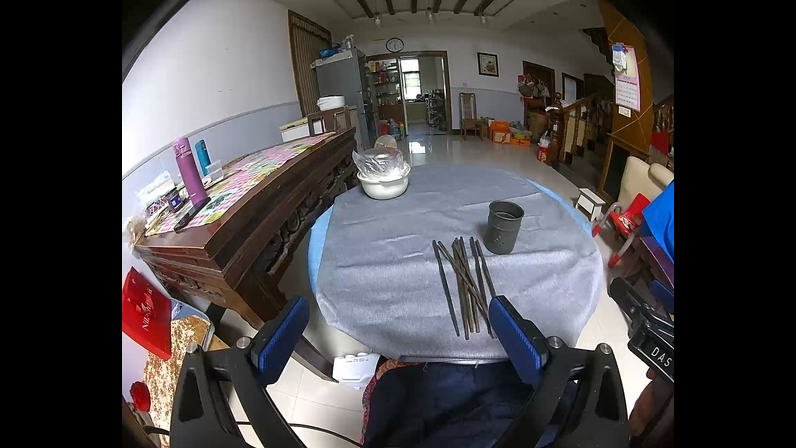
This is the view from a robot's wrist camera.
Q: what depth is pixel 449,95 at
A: 12 ft
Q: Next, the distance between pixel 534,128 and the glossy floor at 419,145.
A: 9 ft
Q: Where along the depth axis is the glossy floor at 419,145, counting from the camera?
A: 12 ft
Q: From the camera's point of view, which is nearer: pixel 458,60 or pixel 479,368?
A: pixel 479,368
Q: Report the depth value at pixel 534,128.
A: 11 ft
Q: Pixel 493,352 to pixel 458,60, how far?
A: 16 ft
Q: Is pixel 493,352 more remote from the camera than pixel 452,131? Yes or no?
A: no
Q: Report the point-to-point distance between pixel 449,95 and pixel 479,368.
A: 16 ft
